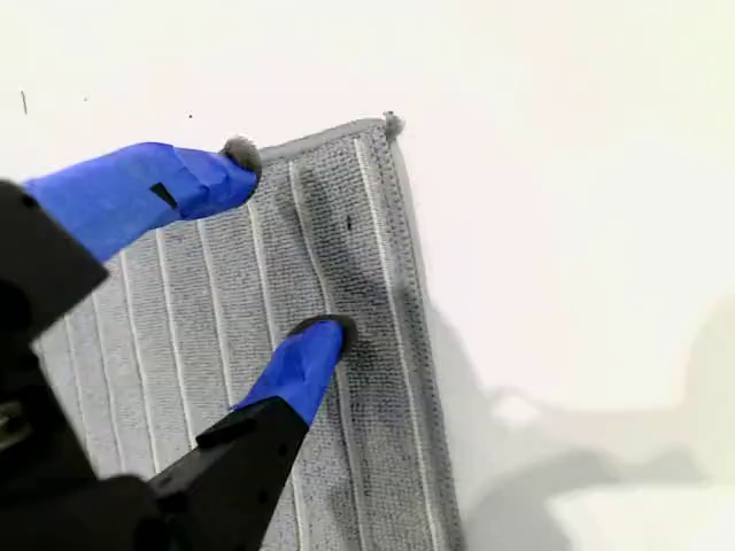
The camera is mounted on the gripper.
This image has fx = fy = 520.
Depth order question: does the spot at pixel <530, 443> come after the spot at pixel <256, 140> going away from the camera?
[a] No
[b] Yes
a

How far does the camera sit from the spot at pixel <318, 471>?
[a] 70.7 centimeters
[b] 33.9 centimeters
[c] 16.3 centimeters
c

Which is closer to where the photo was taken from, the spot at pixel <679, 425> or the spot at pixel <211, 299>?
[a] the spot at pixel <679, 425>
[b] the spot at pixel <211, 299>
a

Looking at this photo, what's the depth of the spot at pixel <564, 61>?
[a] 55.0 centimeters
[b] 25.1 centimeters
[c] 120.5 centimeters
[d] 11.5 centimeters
d

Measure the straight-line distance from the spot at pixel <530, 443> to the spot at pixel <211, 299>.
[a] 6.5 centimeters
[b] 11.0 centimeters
b

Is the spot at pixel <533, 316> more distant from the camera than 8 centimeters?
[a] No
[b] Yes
b

